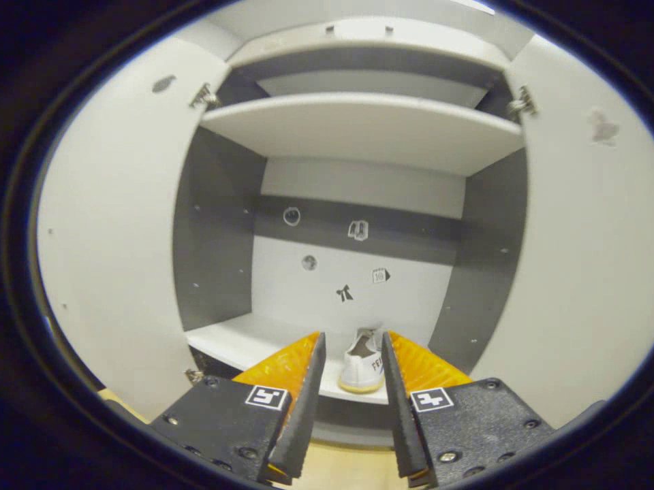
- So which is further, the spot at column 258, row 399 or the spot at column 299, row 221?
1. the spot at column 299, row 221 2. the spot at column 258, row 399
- 1
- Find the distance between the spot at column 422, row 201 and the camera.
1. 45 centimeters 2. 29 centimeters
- 1
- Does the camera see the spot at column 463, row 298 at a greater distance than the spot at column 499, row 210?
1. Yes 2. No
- 1
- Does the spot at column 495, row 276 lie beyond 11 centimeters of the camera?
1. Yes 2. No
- 1
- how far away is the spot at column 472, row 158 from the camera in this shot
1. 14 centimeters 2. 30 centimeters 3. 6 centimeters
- 2
